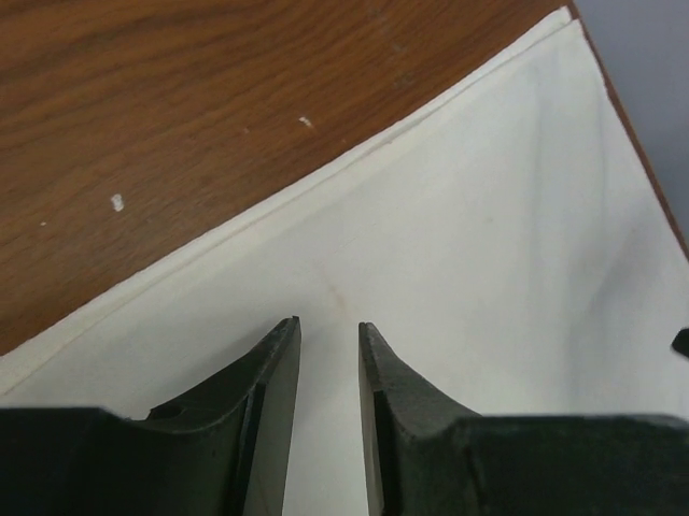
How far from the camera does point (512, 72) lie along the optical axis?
0.856ft

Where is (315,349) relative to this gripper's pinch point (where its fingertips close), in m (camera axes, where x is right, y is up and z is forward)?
(-0.007, -0.012, 0.026)

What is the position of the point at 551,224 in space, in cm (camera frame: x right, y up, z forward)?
(12.5, 2.3, 26.0)

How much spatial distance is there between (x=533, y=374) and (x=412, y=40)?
0.198m

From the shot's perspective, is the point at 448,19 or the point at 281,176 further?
the point at 448,19

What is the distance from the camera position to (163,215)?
15.3 cm

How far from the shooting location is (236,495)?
65 millimetres

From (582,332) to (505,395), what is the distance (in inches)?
3.14

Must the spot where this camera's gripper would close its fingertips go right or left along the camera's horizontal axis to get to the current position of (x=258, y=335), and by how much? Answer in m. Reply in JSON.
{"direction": "left", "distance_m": 0.028}

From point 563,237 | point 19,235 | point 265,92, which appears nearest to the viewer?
point 19,235

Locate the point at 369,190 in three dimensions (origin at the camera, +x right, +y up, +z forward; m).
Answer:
(0.009, 0.033, 0.197)

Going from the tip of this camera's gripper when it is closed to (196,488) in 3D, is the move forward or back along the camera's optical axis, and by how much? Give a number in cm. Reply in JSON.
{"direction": "back", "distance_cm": 9.5}

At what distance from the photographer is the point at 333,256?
0.183 metres

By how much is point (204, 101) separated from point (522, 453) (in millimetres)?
171

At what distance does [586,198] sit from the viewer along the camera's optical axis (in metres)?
0.282

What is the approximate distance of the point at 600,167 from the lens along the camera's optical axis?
0.294 m

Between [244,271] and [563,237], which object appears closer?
[244,271]

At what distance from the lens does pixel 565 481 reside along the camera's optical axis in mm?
30

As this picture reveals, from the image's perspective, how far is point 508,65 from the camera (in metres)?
0.260

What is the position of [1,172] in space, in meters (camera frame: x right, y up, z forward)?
(-0.111, 0.028, 0.132)

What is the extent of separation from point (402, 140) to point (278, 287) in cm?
9.9

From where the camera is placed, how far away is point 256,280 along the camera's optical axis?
165 millimetres

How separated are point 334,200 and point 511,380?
140mm

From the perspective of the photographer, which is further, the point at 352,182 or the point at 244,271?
the point at 352,182

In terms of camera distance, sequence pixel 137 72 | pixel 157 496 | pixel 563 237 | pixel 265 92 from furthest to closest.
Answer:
pixel 563 237, pixel 265 92, pixel 137 72, pixel 157 496

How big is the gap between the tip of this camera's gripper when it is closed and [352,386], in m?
0.044

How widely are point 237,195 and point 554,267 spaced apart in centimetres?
19.6
